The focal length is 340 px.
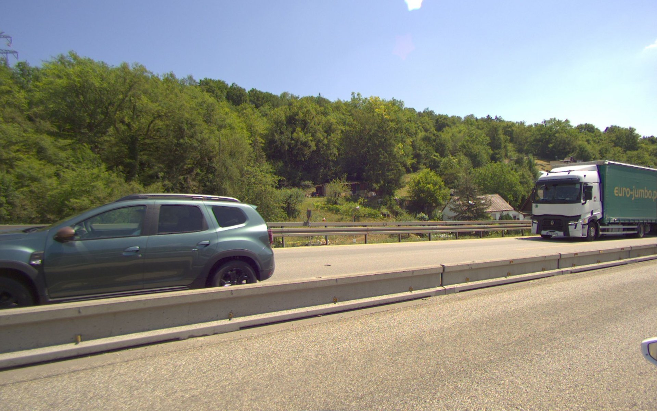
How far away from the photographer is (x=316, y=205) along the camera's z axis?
66421mm

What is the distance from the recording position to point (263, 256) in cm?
536

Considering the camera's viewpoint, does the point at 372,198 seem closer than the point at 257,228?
No

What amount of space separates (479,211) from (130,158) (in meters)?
52.8

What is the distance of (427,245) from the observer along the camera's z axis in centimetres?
1303

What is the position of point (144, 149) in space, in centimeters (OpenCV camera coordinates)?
(-3258, -992, 5899)

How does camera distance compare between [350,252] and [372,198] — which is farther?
[372,198]

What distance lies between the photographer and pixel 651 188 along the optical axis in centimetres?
2067

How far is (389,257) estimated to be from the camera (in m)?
10.0

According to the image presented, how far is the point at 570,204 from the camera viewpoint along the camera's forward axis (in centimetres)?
1706

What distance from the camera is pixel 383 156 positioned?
7031 centimetres

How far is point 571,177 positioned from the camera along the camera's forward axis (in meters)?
17.3

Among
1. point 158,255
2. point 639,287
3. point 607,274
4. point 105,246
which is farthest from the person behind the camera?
point 607,274

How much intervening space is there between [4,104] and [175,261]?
263 inches

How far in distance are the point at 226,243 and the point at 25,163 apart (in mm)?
45197

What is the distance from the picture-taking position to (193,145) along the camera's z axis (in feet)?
175

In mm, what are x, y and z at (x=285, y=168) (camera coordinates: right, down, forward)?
(-9941, -8240, 73361)

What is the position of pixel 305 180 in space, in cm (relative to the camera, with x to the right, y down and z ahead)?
(-552, -582, 7375)

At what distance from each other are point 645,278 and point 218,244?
29.4 feet

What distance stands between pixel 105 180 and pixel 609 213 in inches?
1796

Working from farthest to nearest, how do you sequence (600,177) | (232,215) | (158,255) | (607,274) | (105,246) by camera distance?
(600,177), (607,274), (232,215), (158,255), (105,246)

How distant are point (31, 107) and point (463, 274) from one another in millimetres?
58931
